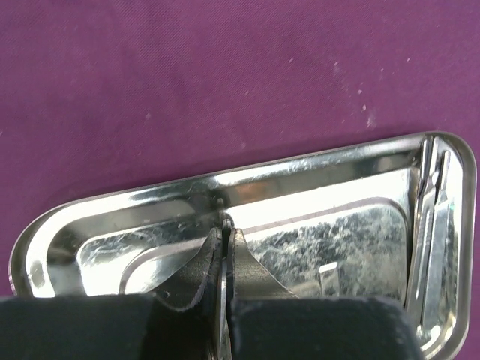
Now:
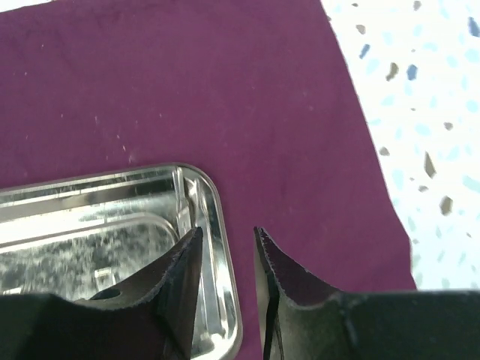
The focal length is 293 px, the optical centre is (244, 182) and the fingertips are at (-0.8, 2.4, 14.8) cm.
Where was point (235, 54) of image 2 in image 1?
out of view
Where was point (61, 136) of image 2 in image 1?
[289, 92]
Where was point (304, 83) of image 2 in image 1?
out of view
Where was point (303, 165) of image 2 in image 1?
out of view
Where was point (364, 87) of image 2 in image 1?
out of view
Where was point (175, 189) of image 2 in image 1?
[423, 166]
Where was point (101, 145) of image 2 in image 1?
[338, 103]
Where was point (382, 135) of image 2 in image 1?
out of view
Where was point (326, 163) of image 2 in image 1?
out of view
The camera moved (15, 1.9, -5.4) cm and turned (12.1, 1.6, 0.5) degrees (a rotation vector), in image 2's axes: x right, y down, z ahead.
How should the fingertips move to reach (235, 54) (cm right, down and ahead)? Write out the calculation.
In image 1: out of view, so can't triangulate
Estimated depth ≈ 23.6 cm
Right of the camera = (x - centre x) × depth / focal length = (235 - 244) × 23.6 / 293 = -0.7 cm
Down from the camera = (y - centre y) × depth / focal length = (54 - 182) × 23.6 / 293 = -10.3 cm
Offset = (right, down, depth) - fingertips = (-0.7, -10.3, 23.6) - (-0.8, 2.4, 14.8) = (0.1, -12.7, 8.8) cm
Between the fingers? no
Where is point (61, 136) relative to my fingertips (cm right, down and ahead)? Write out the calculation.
In image 1: (289, 92)
Lens distortion: small
Without the rotation = (289, 92) rotated by (-12.1, -1.6, -0.5) degrees = (278, 156)
Parallax in x = 278 - 61 = 217 px
Pixels from centre = 278 - 244 = 34 px
Depth = (focal length × move right - pixels from centre × move ahead) / parallax = (293 × 15 - 34 × (-5.4)) / 217 = (4395 - (-183.6)) / 217 = 4578.6 / 217 = 21.1 cm
Right of the camera ≈ -13.4 cm
Down from the camera ≈ -3.3 cm
Offset = (right, down, depth) - fingertips = (-13.4, -3.3, 21.1) - (-0.8, 2.4, 14.8) = (-12.6, -5.7, 6.3) cm
Between the fingers? no
